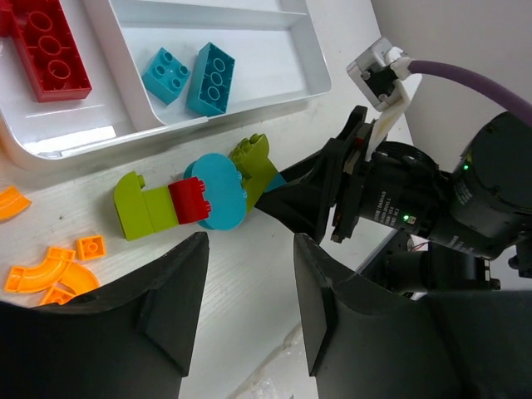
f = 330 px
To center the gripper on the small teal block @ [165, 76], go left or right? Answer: Left.
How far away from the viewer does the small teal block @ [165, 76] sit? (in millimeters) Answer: 271 mm.
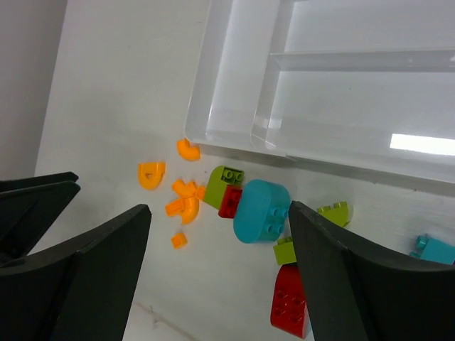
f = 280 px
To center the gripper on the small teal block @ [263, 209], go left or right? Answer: Right.
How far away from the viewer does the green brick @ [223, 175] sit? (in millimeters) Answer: 315 mm.
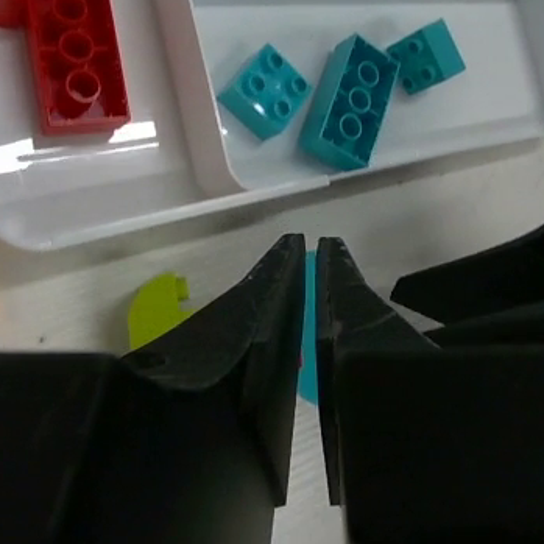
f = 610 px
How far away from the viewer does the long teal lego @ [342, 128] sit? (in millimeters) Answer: 311 mm.
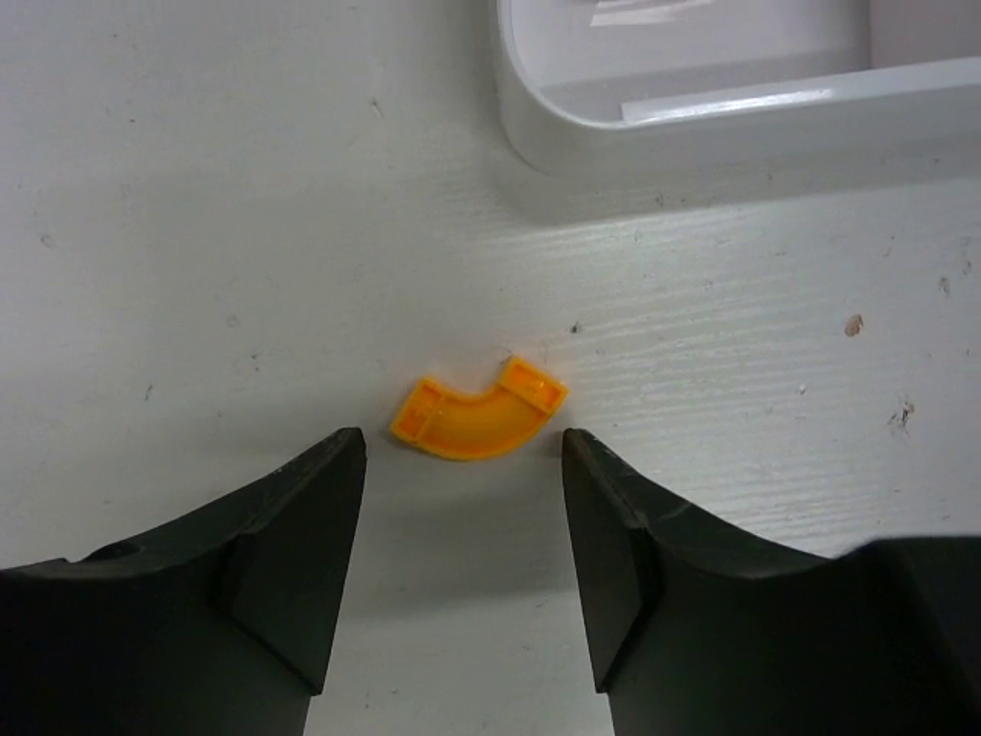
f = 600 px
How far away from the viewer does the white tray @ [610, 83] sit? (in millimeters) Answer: 142 mm.
